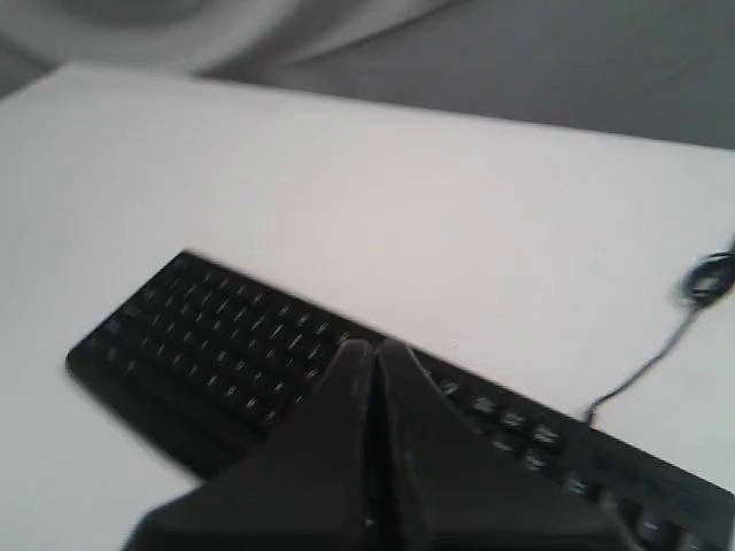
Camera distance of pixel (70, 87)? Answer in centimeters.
96.4

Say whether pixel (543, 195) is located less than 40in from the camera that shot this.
Yes

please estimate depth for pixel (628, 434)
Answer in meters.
0.348

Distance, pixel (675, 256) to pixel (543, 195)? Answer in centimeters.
12.8

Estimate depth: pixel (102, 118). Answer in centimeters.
84.2

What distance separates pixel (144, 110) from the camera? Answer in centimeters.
84.0

